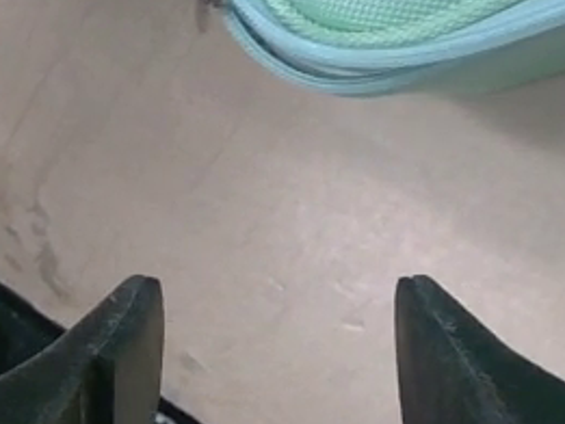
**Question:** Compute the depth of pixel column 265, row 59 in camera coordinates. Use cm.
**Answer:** Approximately 20.9 centimetres.

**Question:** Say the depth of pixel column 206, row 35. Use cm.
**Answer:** Somewhere near 32.0 centimetres.

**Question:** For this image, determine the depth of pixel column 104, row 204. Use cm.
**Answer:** Estimated at 35.3 centimetres.

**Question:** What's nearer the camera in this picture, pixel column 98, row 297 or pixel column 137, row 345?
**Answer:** I'd say pixel column 137, row 345.

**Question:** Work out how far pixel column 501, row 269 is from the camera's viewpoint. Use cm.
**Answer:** Somewhere near 27.8 centimetres.

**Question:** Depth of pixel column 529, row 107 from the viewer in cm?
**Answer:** About 26.7 centimetres.

